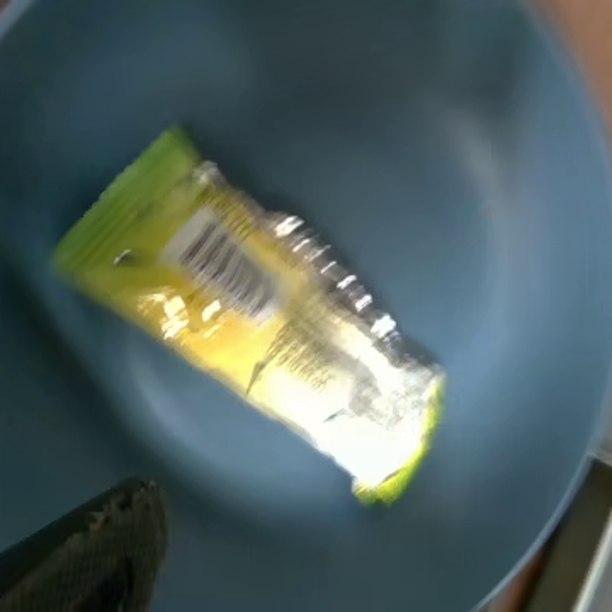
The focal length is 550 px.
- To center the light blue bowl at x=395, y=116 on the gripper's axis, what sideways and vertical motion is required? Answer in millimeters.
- Move 3 mm right and 48 mm up.
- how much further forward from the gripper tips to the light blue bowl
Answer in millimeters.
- The light blue bowl is 125 mm ahead.
